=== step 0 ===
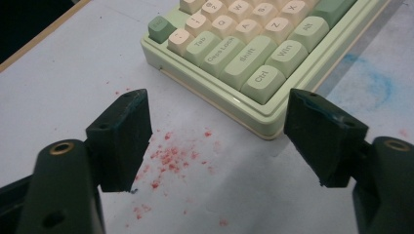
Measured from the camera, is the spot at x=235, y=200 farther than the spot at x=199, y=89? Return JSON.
{"answer": false}

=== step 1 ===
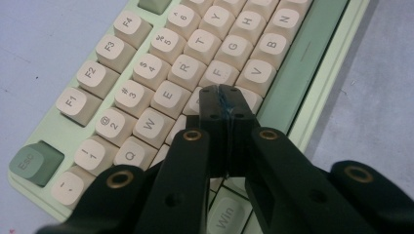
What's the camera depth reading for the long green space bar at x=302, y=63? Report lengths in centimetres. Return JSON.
{"answer_cm": 11.2}

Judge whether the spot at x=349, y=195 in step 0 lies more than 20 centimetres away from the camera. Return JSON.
{"answer": false}

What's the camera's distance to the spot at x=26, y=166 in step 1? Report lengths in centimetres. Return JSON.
{"answer_cm": 10.8}

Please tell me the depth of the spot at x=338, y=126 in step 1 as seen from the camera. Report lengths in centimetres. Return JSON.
{"answer_cm": 12.7}

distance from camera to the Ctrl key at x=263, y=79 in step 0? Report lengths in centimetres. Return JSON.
{"answer_cm": 12.4}

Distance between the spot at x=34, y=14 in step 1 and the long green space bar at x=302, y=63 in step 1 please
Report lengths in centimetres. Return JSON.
{"answer_cm": 24.3}

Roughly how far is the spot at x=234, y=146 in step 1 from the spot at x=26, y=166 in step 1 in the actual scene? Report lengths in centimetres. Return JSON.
{"answer_cm": 10.8}

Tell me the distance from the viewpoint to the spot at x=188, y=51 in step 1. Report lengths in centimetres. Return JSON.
{"answer_cm": 12.3}

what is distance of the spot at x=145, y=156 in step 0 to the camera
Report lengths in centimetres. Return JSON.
{"answer_cm": 15.8}

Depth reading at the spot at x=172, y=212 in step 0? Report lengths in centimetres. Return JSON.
{"answer_cm": 13.1}

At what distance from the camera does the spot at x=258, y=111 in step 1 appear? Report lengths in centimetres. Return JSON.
{"answer_cm": 11.3}

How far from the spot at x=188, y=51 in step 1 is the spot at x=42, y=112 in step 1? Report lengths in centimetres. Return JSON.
{"answer_cm": 13.0}

